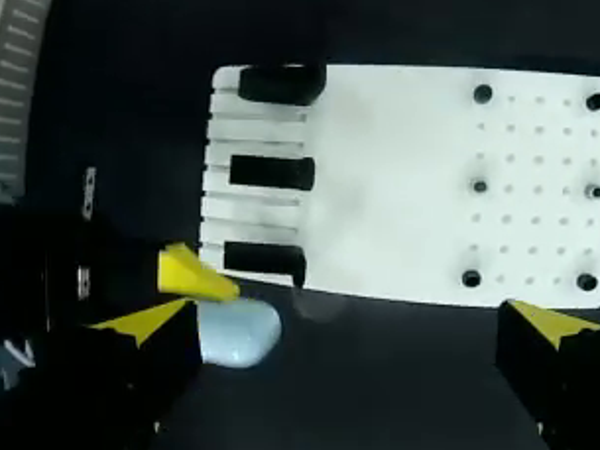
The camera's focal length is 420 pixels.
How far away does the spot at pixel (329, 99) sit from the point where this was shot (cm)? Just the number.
27.6
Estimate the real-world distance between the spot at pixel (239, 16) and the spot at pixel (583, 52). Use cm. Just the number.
26.4
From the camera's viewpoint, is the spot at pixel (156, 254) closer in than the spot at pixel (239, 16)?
Yes
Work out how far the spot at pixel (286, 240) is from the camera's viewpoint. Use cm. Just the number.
29.5
